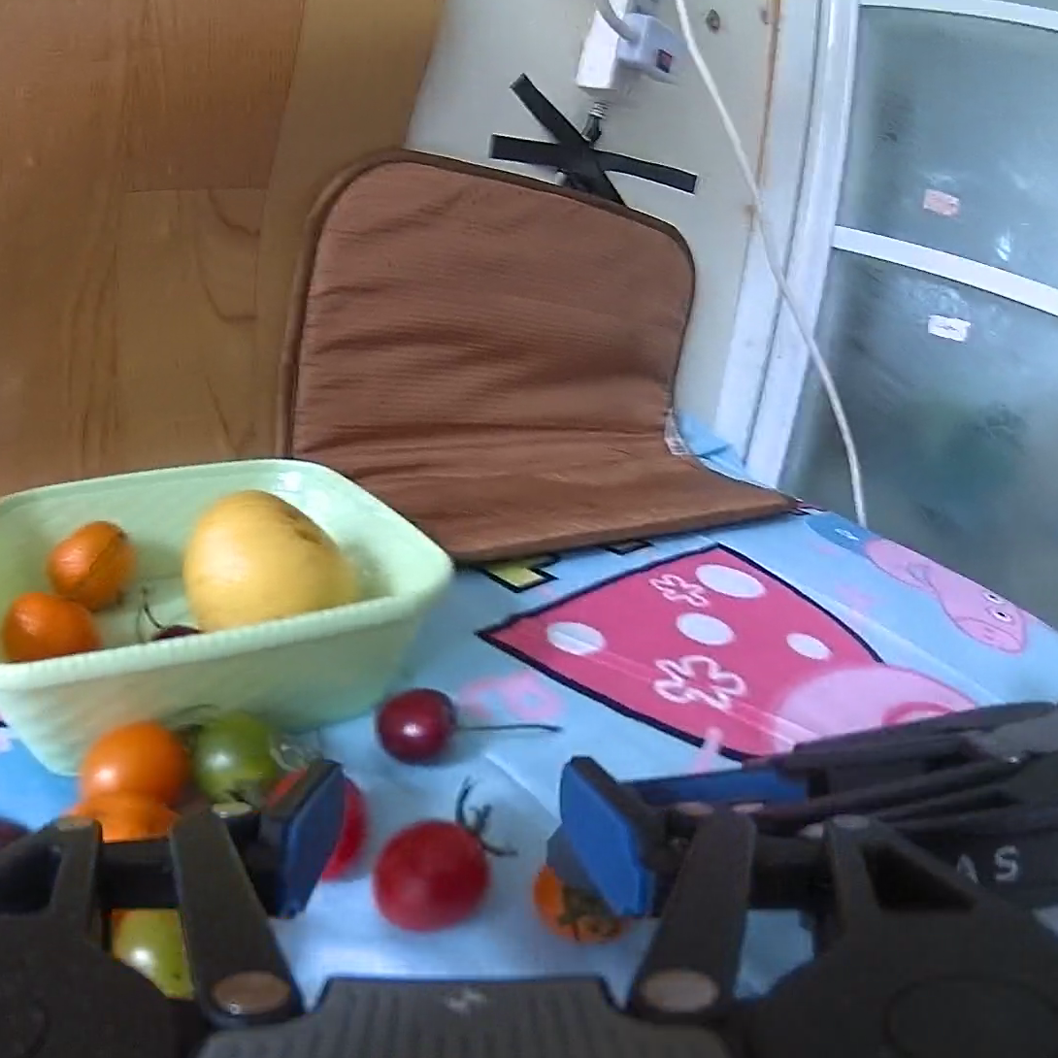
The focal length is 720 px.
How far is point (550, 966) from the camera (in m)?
0.167
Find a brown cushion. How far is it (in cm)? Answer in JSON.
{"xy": [486, 332], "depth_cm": 47.6}
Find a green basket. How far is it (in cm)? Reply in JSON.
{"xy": [325, 666], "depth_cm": 22.0}
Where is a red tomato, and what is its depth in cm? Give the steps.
Position in the image: (433, 867)
Opposite edges: (373, 885), (487, 866)
Span in pixels = sqrt((487 - 373)^2 + (885 - 866)^2) = 116 px
Actual span ≈ 2.9 cm
Distance from the camera = focal length * actual span / span in pixels = 720 * 2.9 / 116 = 18.0 cm
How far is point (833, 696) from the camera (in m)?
0.293
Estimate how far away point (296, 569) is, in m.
0.234
